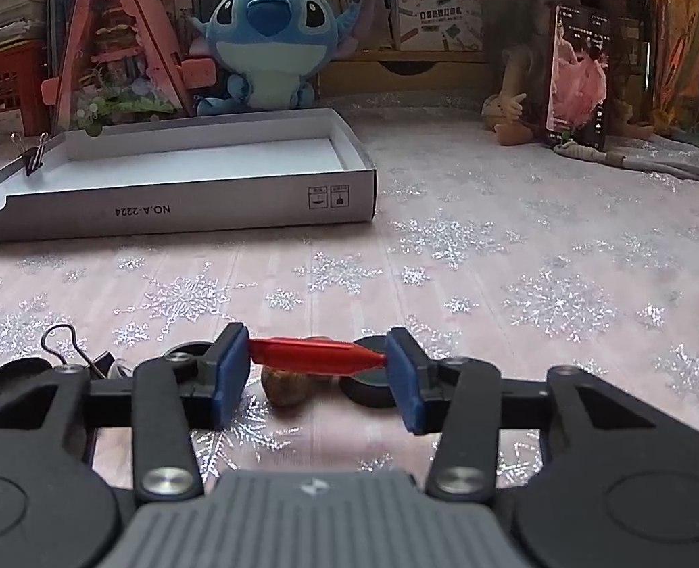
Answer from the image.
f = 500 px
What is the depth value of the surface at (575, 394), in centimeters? The surface at (575, 394) sits about 8 cm away.
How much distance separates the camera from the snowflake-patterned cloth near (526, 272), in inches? It's roughly 11 in from the lens.
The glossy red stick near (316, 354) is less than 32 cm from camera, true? yes
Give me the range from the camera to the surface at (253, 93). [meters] The surface at (253, 93) sits about 0.52 m away.
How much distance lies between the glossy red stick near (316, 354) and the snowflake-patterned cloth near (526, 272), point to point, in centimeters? 18 cm
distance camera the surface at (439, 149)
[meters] That's 0.49 m.
